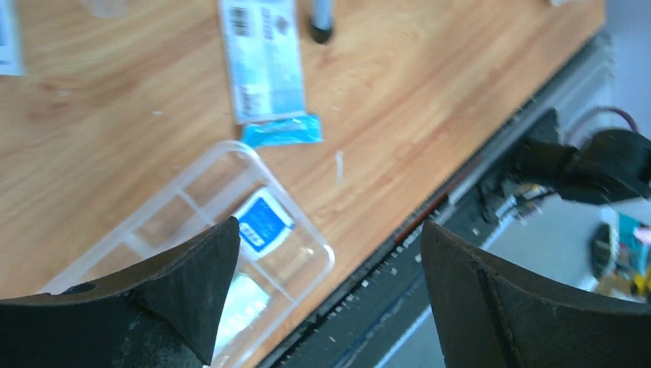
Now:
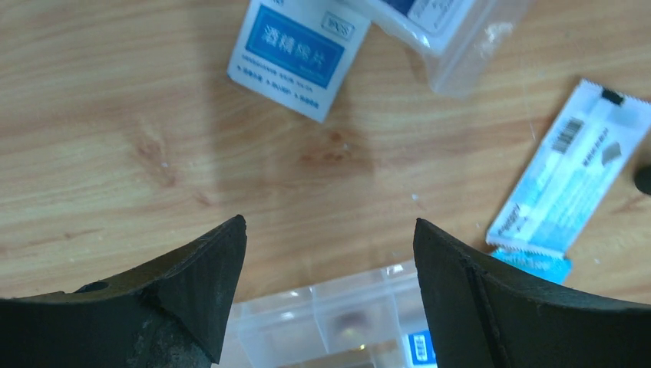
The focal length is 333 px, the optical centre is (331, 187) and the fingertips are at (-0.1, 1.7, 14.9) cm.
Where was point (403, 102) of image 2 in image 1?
[91, 39]
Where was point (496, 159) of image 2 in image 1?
[202, 58]
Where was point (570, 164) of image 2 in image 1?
[257, 42]
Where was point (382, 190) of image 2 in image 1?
[126, 118]
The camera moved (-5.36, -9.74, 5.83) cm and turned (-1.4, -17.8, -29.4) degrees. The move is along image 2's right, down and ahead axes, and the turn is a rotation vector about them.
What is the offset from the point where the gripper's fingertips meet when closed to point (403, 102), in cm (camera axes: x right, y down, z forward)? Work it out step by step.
Same point in image 1: (91, 39)
Lens distortion: small
With the camera's turn undone = (91, 39) rotated by (1.4, 17.8, 29.4) degrees = (306, -17)
Parallax in y = -17 - 102 = -119 px
Pixels from centre = -17 - 187 = -204 px
Depth = (focal length * move down - pixels from centre * move ahead) / parallax = (333 * (-9.74) - (-204) * 5.83) / (-119) = (-3243.42 - (-1189.32)) / (-119) = -2054.1 / (-119) = 17.3 cm
Right of the camera = (x - centre x) * depth / focal length = (403 - 331) * 17.3 / 333 = 3.7 cm
Down from the camera = (y - centre y) * depth / focal length = (102 - 187) * 17.3 / 333 = -4.4 cm
Offset = (right, down, depth) - fingertips = (3.7, -4.4, 17.3) - (-0.1, 1.7, 14.9) = (3.8, -6.1, 2.4) cm
Between the fingers? no
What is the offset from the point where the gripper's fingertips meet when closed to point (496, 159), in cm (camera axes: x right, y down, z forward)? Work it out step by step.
Same point in image 1: (202, 58)
Lens distortion: small
With the camera's turn undone = (202, 58) rotated by (1.4, 17.8, 29.4) degrees = (384, 34)
Parallax in y = 34 - 159 = -125 px
Pixels from centre = 34 - 187 = -153 px
Depth = (focal length * move down - pixels from centre * move ahead) / parallax = (333 * (-9.74) - (-153) * 5.83) / (-125) = (-3243.42 - (-891.99)) / (-125) = -2351.43 / (-125) = 18.8 cm
Right of the camera = (x - centre x) * depth / focal length = (496 - 331) * 18.8 / 333 = 9.3 cm
Down from the camera = (y - centre y) * depth / focal length = (159 - 187) * 18.8 / 333 = -1.6 cm
Offset = (right, down, depth) - fingertips = (9.3, -1.6, 18.8) - (-0.1, 1.7, 14.9) = (9.4, -3.3, 3.9) cm
Between the fingers? no
